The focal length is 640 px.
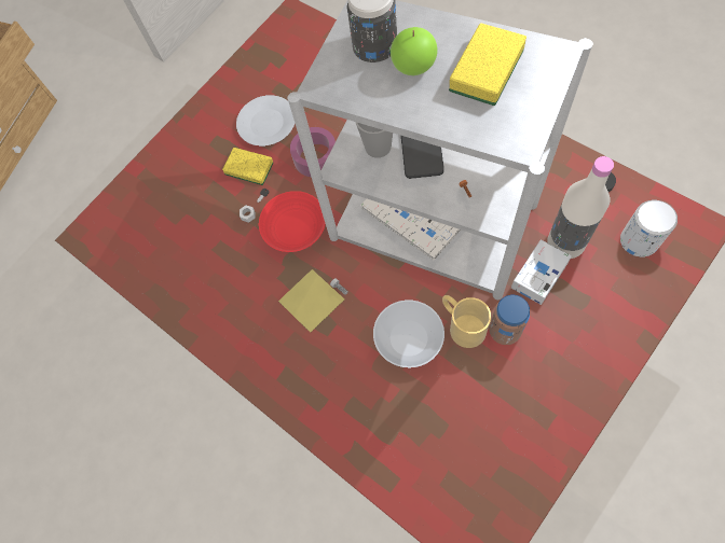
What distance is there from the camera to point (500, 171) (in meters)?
1.150

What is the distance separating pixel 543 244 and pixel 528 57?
465 mm

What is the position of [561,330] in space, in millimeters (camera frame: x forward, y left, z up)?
(1290, -389, -115)

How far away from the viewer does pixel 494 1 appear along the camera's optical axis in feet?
8.343

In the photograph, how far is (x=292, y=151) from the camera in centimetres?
145.0

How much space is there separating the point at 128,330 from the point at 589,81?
1.848 m

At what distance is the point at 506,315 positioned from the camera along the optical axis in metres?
1.175

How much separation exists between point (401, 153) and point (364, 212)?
0.252 m

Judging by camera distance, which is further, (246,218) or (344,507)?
(344,507)

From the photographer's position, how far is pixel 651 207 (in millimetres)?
1255

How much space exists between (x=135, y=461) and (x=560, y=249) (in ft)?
4.701

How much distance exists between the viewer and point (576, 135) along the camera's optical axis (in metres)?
2.279

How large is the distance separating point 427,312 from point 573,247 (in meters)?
0.312

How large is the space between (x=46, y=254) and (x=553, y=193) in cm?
179.8

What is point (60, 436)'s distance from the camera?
201.3 centimetres

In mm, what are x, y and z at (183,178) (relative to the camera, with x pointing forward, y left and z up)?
(1505, 427, 223)

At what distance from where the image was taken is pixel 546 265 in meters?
1.301

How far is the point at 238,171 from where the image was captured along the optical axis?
147.0 cm

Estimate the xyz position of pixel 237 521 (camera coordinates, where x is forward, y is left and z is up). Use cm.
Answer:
(187.2, 36.8, -74.1)
